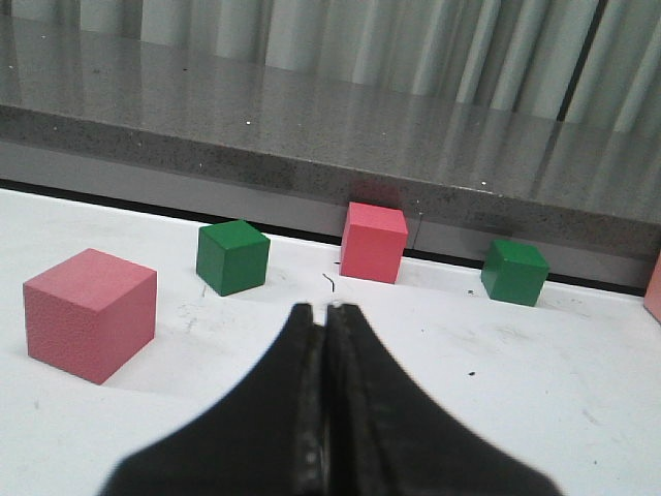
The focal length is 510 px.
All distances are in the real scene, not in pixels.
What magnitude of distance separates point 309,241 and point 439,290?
0.516ft

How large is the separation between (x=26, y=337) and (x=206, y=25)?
2.914 ft

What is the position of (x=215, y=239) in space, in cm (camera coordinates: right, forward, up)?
(-10.2, 44.7, -1.2)

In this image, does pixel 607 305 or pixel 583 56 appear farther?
pixel 583 56

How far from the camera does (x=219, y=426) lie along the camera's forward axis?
0.221ft

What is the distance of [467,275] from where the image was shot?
579mm

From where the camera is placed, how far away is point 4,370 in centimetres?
33.4

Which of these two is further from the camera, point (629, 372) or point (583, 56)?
point (583, 56)

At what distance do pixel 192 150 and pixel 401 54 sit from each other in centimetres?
69.5

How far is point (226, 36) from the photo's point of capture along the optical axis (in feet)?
3.528

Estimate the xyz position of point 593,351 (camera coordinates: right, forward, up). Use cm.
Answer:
(24.6, 48.0, -11.9)

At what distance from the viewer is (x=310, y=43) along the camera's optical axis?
1101 mm

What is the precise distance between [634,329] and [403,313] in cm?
25.5

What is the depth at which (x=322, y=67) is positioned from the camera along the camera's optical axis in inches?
44.47

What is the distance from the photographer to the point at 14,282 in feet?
1.387

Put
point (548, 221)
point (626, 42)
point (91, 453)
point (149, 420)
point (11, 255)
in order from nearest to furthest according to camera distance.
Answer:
point (91, 453), point (149, 420), point (11, 255), point (548, 221), point (626, 42)

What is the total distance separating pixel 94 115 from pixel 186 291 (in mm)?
247

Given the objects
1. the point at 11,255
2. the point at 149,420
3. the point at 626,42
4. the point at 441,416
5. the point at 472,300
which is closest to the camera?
the point at 441,416

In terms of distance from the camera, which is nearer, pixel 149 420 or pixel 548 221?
pixel 149 420

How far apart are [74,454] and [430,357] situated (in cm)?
26.8

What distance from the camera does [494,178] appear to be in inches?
24.10

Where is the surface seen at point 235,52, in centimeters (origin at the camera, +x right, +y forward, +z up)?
(-20.6, 109.8, 37.3)

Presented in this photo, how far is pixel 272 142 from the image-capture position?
587mm
